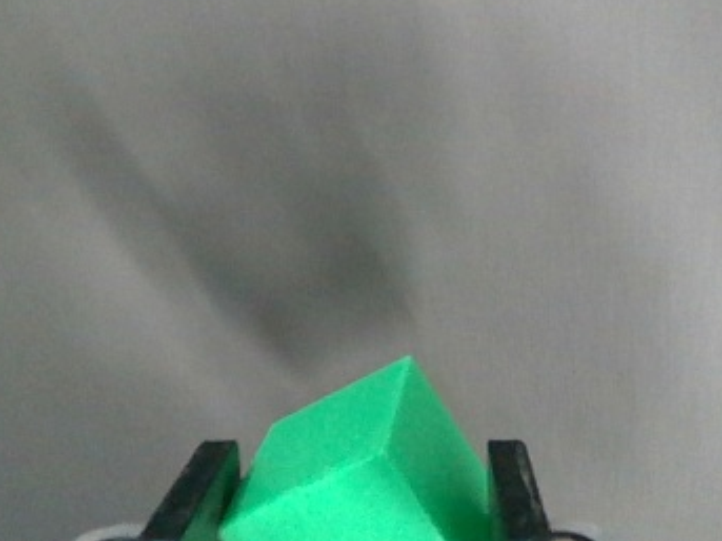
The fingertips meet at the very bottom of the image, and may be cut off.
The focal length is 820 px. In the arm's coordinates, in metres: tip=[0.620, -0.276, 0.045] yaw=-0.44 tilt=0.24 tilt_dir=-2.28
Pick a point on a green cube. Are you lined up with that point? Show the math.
Green cube: pixel (354, 527)
Spot straight below the gripper: (363, 519)
Offset right in the picture: about 0.002 m
Offset up in the picture: about 0.019 m
Picture right, in the arm's axes = (cos(yaw), sin(yaw)) = (cos(-0.44), sin(-0.44)) = (0.905, -0.426)
Picture up, in the arm's axes = (-sin(yaw), cos(yaw)) = (0.426, 0.905)
Move = offset right * picture right + offset up * picture up = 0.002 * (0.905, -0.426) + 0.019 * (0.426, 0.905) = (0.010, 0.016) m
Goal = tip + move = (0.620, -0.276) + (0.010, 0.016) = (0.630, -0.260) m
Length of the move = sqrt(0.010^2 + 0.016^2) = 0.019 m
Lined up (within 0.02 m)? 0.019 < 0.02, so yes
